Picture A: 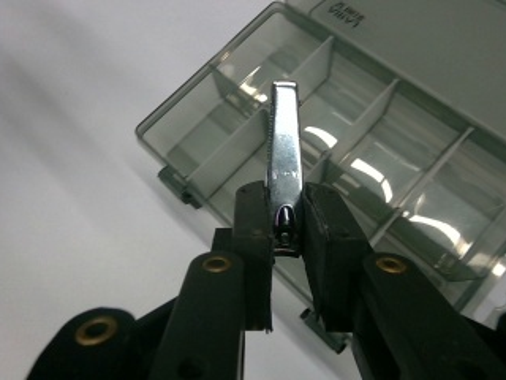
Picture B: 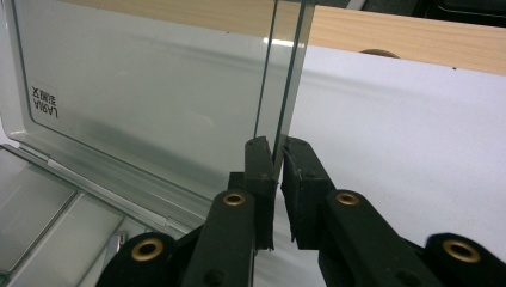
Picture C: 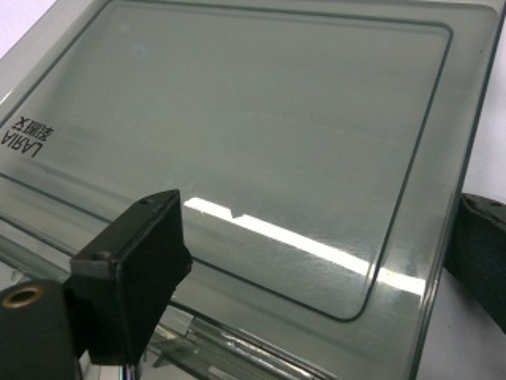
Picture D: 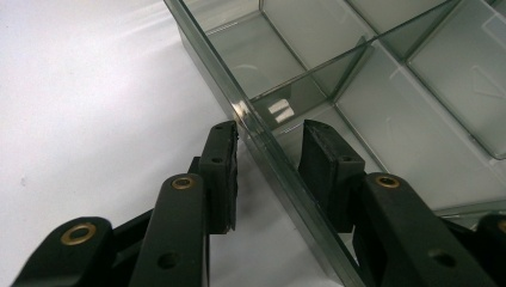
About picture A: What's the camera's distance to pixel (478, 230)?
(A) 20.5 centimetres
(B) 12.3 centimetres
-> (A) 20.5 centimetres
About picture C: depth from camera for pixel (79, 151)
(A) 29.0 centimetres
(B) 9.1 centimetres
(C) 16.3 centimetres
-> (C) 16.3 centimetres
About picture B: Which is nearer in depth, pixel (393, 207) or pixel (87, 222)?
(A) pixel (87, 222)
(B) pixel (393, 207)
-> (B) pixel (393, 207)
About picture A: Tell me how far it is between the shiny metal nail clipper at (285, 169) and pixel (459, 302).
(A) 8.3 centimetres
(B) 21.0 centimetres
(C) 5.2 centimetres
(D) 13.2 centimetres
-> (D) 13.2 centimetres
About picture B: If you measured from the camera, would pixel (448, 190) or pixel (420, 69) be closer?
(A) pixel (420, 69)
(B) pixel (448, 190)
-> (B) pixel (448, 190)
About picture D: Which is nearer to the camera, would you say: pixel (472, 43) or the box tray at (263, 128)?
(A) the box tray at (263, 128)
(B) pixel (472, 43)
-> (A) the box tray at (263, 128)
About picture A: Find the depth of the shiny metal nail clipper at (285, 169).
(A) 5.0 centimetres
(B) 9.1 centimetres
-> (B) 9.1 centimetres
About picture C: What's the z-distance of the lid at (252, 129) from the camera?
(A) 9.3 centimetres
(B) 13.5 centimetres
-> (B) 13.5 centimetres
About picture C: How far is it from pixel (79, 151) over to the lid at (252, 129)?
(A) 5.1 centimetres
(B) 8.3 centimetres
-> (B) 8.3 centimetres
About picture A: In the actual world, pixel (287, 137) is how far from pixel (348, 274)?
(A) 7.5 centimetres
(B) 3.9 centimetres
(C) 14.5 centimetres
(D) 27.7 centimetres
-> (B) 3.9 centimetres
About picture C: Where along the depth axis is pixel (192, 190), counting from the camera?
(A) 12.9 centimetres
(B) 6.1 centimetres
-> (A) 12.9 centimetres
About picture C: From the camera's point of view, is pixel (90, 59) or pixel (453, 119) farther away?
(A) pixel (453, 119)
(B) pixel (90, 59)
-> (B) pixel (90, 59)
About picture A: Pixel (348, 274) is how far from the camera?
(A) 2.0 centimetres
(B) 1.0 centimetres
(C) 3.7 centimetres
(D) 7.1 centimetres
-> (D) 7.1 centimetres
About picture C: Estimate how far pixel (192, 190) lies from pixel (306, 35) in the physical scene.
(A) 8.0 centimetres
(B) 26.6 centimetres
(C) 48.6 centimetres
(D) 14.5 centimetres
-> (A) 8.0 centimetres
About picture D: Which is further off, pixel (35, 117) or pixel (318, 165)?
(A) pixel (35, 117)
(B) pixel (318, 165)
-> (A) pixel (35, 117)
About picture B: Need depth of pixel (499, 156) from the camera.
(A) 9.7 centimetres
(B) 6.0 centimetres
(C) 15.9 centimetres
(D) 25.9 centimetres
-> (C) 15.9 centimetres
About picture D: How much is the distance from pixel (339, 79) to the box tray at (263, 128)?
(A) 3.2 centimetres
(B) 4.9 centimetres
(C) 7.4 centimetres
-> (B) 4.9 centimetres
